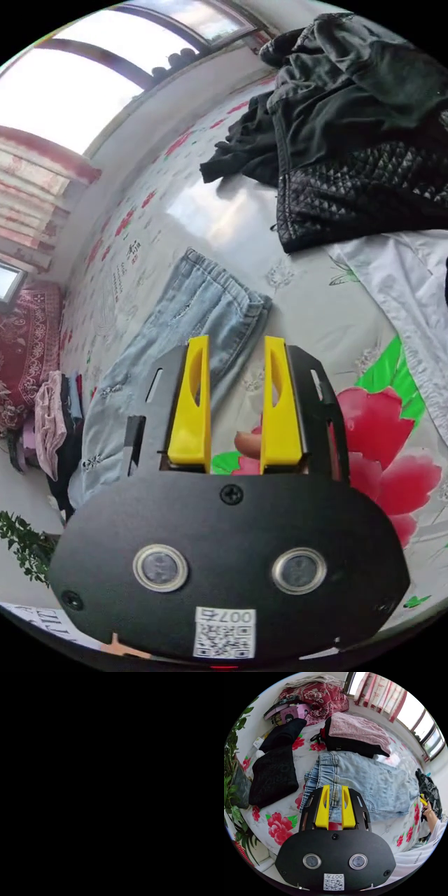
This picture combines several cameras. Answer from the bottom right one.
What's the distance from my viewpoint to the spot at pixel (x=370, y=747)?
The camera is 10.2 inches from the spot at pixel (x=370, y=747).

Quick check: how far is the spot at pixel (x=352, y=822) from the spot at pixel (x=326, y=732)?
roughly 13.2 inches

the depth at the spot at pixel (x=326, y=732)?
9.3 inches from the camera.

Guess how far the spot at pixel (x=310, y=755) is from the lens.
I'd say 10.7 inches.

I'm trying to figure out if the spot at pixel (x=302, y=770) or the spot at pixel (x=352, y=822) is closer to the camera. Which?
Going with the spot at pixel (x=352, y=822).

